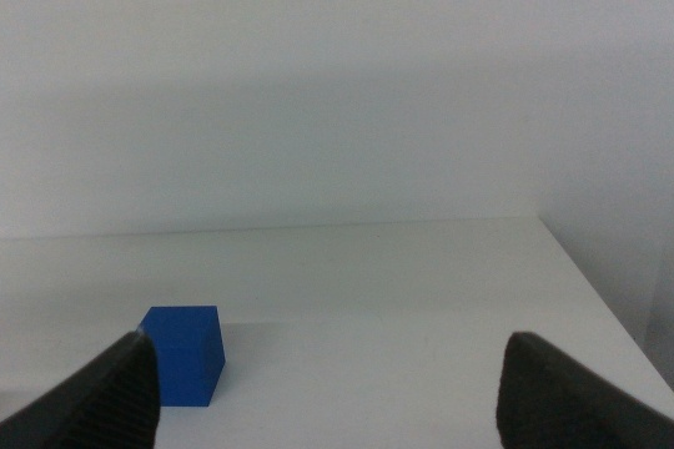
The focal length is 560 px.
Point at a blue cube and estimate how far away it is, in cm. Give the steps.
Location: (181, 328)
Endpoints: (177, 307), (192, 406)
Size in the image = sqrt((192 - 177)**2 + (406 - 307)**2) = 100 px
Physical size ~ 7.0 cm
Depth = focal length * physical size / size in the image = 560 * 7.0 / 100 = 39.2 cm
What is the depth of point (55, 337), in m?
0.484
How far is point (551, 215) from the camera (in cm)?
63.1
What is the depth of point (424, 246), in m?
0.592
